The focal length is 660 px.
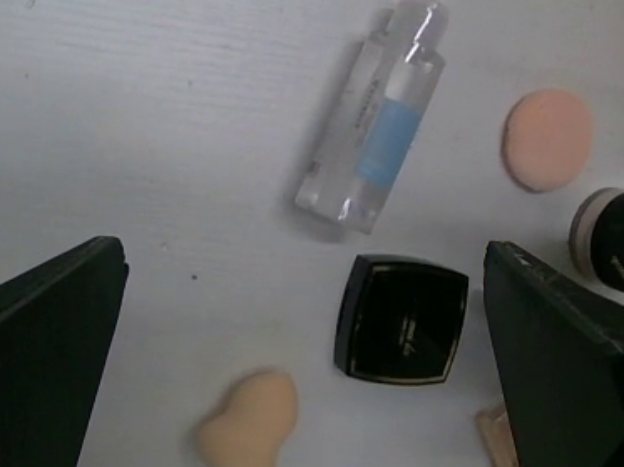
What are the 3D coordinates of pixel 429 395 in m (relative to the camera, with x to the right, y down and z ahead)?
(0.068, 0.093, 0.387)

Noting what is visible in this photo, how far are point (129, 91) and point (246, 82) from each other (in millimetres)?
55

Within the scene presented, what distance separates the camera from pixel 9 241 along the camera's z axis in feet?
0.963

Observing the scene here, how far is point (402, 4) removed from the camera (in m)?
0.312

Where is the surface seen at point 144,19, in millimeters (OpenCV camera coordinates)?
(-76, -98, 294)

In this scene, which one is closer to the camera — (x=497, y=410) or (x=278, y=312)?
(x=278, y=312)

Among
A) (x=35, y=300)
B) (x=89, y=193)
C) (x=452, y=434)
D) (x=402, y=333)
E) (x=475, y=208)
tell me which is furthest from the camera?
(x=452, y=434)

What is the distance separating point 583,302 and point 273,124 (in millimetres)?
238

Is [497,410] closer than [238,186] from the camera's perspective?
No

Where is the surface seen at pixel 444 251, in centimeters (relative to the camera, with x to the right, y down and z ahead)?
(7.5, 1.0, 37.2)

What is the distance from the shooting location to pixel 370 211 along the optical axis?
31.1 cm

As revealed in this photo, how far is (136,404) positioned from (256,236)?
0.100m

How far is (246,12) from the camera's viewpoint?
0.309 metres

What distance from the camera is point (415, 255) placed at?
0.366 m

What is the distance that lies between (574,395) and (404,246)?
10.51 inches

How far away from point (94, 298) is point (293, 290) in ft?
0.699

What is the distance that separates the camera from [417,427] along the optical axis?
0.388m

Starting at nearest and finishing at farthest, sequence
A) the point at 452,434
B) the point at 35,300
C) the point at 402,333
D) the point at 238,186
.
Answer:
1. the point at 35,300
2. the point at 238,186
3. the point at 402,333
4. the point at 452,434

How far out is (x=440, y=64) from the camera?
1.023 ft

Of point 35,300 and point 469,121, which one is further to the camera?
point 469,121

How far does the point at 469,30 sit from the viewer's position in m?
0.351

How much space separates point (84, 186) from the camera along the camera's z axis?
30.0 cm

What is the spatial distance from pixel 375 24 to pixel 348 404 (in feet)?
0.673
